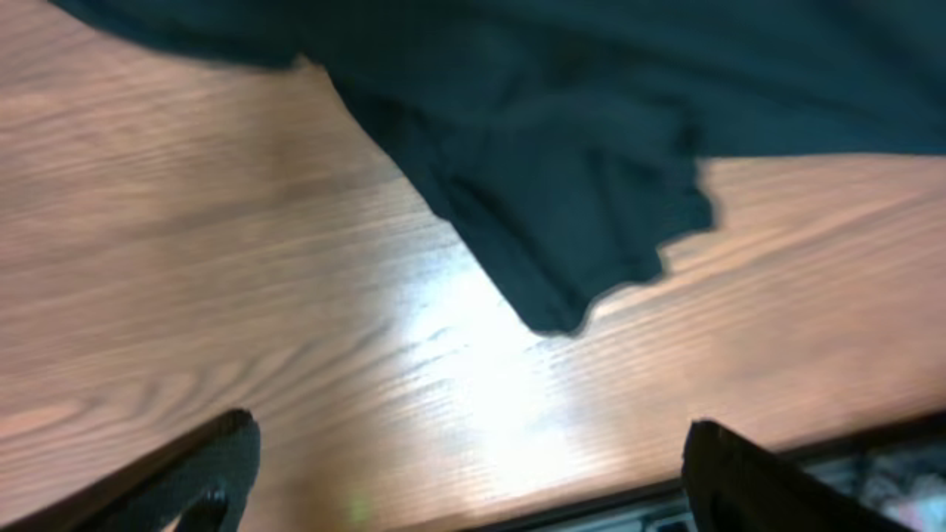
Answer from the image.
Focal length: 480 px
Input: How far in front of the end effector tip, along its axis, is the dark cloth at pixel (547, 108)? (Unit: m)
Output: 0.171 meters.
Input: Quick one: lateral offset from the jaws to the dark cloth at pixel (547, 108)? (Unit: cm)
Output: 3.6 centimeters right.
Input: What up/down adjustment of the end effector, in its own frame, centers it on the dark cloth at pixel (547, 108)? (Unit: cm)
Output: 3.9 centimeters up.
